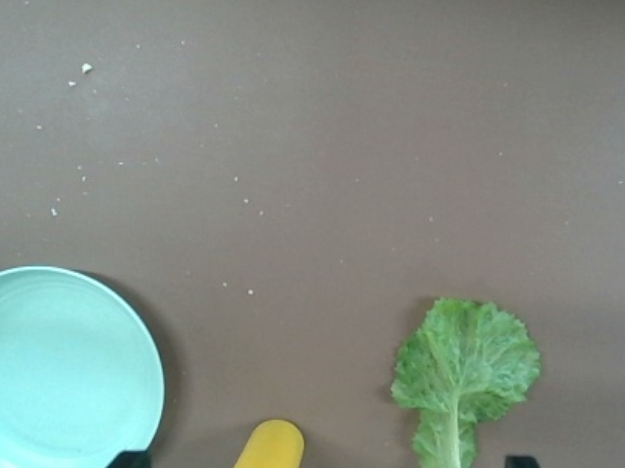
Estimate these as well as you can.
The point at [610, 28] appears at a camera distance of 463 mm.
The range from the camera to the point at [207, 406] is 529 mm.
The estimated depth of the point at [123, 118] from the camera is 515 mm.
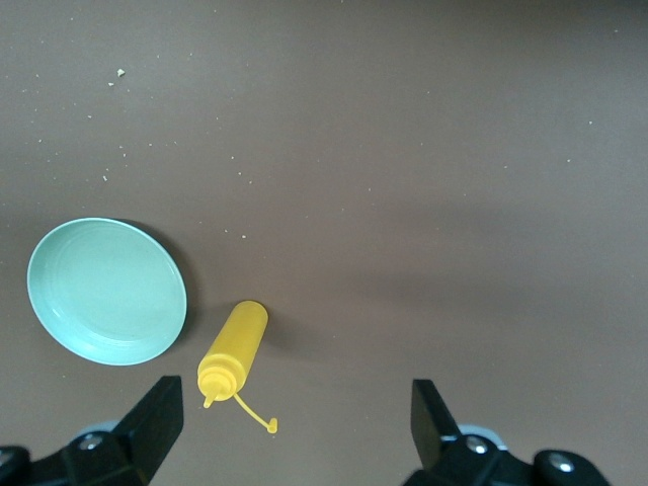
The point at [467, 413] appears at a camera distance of 547 mm.
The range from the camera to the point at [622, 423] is 546 mm.
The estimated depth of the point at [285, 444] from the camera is 571 mm.
